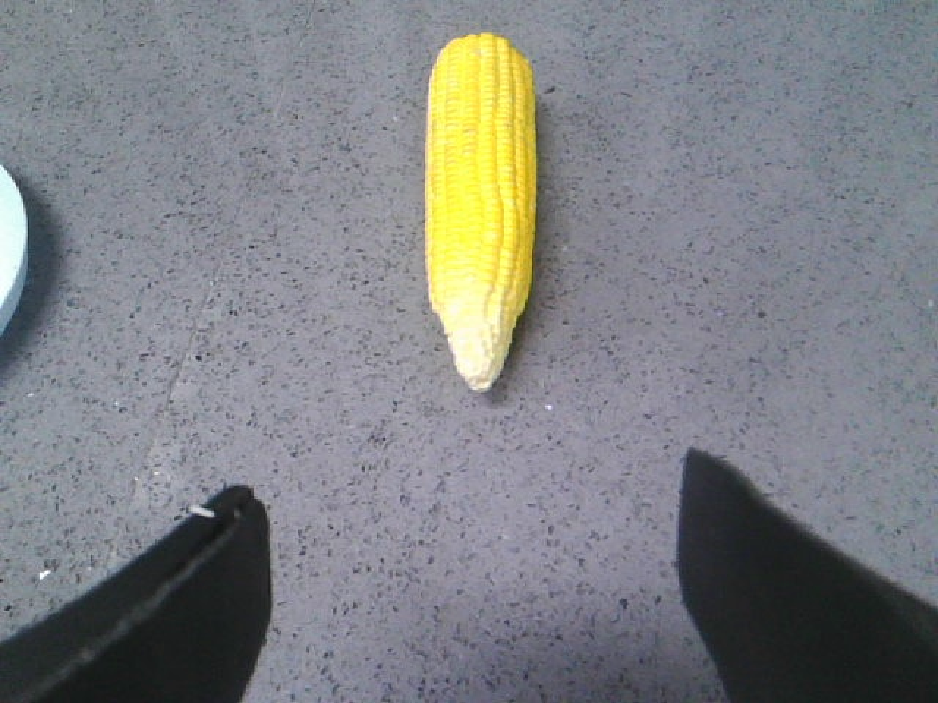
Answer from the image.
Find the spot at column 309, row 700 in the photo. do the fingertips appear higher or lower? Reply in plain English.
The fingertips are higher in the photo.
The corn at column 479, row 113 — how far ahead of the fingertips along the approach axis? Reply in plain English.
Close to 22.7 cm.
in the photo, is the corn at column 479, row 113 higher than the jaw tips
Yes.
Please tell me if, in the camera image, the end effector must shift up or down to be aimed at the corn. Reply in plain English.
Shift up.
